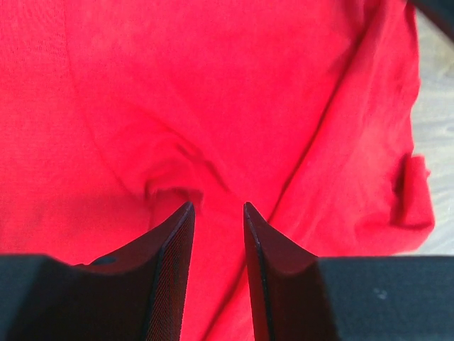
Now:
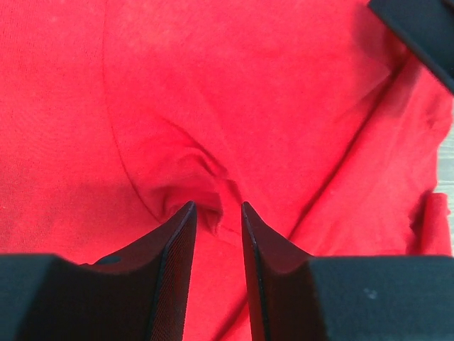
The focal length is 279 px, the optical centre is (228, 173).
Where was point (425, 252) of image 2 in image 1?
[409, 214]
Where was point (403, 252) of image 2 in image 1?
[388, 215]
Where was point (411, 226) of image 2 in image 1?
[393, 190]
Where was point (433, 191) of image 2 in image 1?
[411, 155]
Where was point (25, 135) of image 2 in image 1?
[3, 136]
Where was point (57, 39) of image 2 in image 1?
[21, 41]
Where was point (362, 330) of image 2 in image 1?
on the gripper
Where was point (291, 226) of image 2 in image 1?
[274, 201]
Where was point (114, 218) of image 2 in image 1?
[100, 208]
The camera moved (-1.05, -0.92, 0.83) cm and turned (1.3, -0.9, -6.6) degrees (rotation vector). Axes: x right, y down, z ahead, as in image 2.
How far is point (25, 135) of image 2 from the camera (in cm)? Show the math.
Same point in image 1: (3, 136)
Lens distortion: small
Without the rotation = (3, 136) rotated by (-1.3, 0.9, 6.6) degrees = (16, 118)
Shift in y = 118 - 135 = -17 px
Pixels from centre = 118 - 173 = -55 px
Depth = (focal length · move down - pixels from centre · move ahead) / shift = (279 · (-0.92) - (-55) · 0.83) / (-17) = (-256.68 - (-45.65)) / (-17) = -211.03 / (-17) = 12.4 cm
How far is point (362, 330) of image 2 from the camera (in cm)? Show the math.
Same point in image 1: it moves with the camera, so can't triangulate
Depth ≈ 2.8 cm
